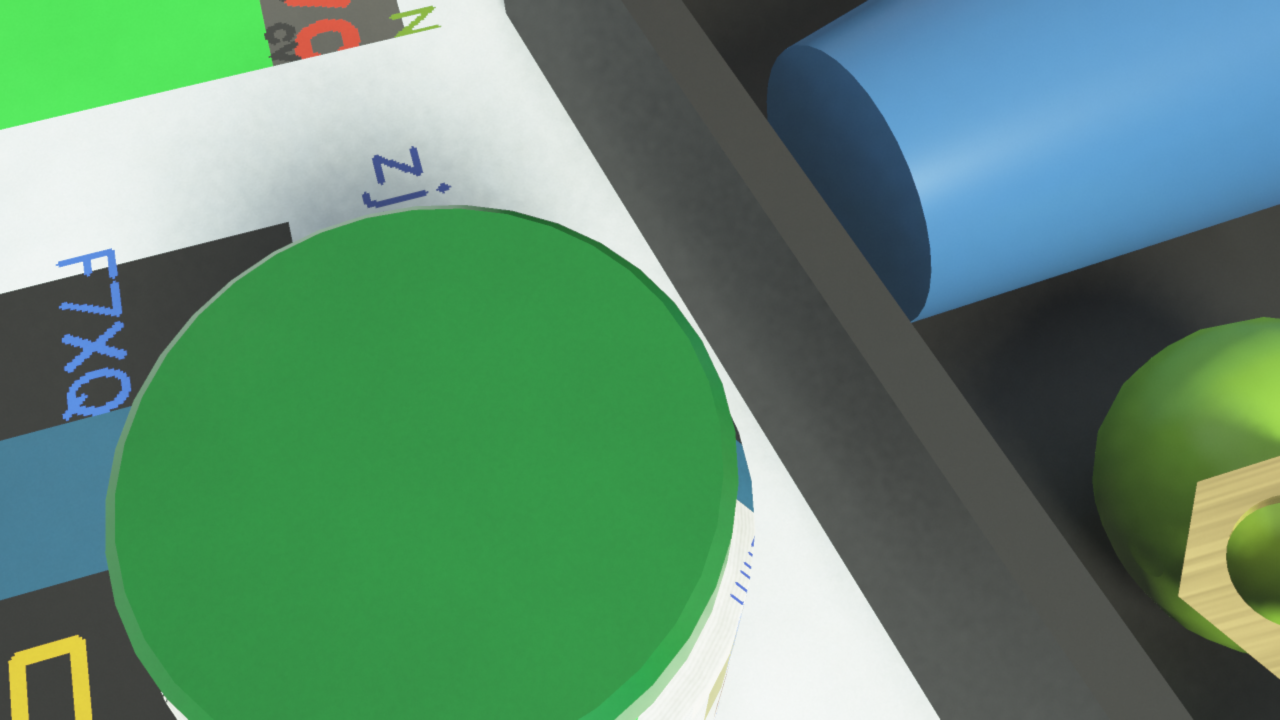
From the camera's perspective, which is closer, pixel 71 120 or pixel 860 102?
pixel 860 102

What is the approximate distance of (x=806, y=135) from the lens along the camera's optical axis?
0.826ft

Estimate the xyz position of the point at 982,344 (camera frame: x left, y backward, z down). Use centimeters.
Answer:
(-8.1, -28.0, -0.4)

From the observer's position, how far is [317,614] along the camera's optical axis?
0.14 meters

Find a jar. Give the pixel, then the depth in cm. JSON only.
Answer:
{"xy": [434, 486], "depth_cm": 14.5}

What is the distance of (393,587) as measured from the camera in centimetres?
13.9

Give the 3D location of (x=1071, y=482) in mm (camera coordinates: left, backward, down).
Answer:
(-97, -264, 27)

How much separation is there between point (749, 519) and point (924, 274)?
86 millimetres

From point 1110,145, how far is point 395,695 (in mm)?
166

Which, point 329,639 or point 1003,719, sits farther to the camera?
point 1003,719

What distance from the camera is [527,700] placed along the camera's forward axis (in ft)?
0.44

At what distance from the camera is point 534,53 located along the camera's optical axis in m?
0.32

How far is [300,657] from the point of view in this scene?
0.445 ft

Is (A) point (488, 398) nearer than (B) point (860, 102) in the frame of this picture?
Yes

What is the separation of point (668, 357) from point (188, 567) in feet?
0.21

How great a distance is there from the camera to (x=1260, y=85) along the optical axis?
225 mm

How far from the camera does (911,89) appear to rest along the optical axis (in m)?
0.22
